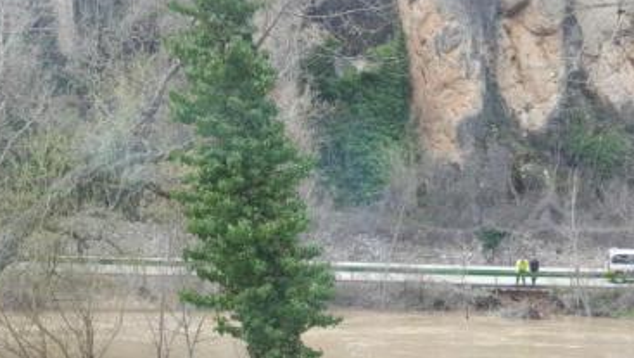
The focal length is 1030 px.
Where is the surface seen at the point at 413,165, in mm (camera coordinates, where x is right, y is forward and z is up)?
(3876, 41416, 551)

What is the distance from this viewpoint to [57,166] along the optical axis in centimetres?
1448

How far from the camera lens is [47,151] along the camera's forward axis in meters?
14.8

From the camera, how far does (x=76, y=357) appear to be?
15284 mm

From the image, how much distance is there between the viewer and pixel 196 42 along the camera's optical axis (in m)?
8.61

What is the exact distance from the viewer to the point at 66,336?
14.9m

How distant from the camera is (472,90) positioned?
41440 mm

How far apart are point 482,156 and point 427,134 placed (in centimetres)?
261

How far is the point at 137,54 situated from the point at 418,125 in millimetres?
27139

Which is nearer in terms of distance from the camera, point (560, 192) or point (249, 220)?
point (249, 220)

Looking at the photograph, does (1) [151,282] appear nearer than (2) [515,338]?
Yes

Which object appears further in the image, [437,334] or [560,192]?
[560,192]

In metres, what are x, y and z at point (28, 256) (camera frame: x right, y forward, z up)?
(-3.91, 14.06, -1.05)

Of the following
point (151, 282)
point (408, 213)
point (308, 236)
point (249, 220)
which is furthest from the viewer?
point (408, 213)

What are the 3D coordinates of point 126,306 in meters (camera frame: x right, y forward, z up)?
(-2.97, 16.19, -2.00)

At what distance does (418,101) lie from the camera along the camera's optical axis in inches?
1698

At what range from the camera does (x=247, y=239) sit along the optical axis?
8.12 meters

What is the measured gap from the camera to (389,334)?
1098 inches

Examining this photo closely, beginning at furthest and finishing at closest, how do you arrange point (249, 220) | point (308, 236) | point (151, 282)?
point (308, 236) → point (151, 282) → point (249, 220)

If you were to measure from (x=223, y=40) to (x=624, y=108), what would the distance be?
35852mm

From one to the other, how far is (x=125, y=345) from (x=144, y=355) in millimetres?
875

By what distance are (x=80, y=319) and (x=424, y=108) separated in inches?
1159

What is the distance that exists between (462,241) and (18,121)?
23.9 meters
